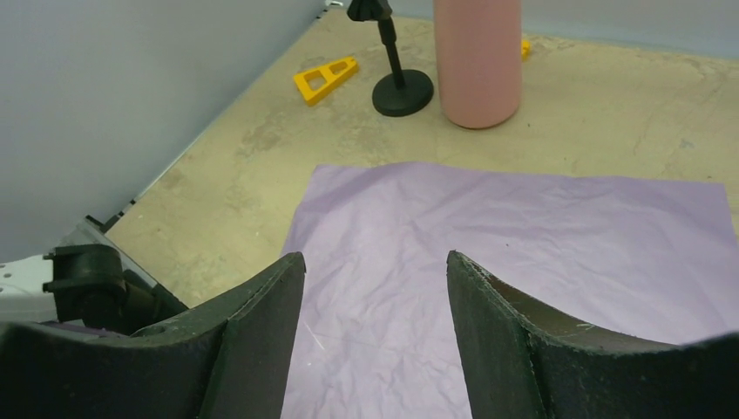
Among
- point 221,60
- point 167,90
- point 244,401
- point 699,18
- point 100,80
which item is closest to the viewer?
point 244,401

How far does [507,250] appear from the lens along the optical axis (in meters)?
0.47

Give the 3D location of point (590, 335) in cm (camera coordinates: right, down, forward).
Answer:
(4.0, 2.2, 7.0)

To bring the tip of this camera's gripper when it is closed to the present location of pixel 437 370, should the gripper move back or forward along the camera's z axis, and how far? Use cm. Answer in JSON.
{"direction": "forward", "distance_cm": 26.4}

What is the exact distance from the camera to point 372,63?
750mm

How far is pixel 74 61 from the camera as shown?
602 mm

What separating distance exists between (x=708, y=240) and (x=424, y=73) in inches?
18.54

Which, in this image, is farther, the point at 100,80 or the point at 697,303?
the point at 100,80

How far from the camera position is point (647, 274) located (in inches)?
16.23

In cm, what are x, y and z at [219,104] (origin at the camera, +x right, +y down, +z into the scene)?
(-35.0, -24.6, 83.8)

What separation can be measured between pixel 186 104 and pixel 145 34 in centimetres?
14.5

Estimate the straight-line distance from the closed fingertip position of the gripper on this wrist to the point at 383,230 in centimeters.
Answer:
37.8

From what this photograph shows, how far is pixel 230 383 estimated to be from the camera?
7.6 centimetres

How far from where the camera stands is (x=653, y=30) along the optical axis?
0.59 metres

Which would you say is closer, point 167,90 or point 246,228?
point 246,228

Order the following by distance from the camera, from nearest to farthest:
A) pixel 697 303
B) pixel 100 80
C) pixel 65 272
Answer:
pixel 697 303, pixel 65 272, pixel 100 80

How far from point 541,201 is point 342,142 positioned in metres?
0.33

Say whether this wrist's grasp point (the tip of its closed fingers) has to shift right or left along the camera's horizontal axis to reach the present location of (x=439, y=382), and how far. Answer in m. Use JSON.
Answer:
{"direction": "right", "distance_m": 0.070}

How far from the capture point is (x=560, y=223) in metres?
0.47

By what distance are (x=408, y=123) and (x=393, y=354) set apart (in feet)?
1.23

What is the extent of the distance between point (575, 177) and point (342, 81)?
459 millimetres

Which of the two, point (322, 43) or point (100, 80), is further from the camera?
point (322, 43)

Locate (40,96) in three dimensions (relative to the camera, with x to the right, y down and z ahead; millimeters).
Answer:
(-526, -185, 585)

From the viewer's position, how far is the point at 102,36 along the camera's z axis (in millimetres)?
620

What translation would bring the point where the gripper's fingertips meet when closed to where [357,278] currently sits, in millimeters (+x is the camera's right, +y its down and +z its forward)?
(-23, 56, 348)

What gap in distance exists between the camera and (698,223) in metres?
0.43

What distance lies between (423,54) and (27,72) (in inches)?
25.36
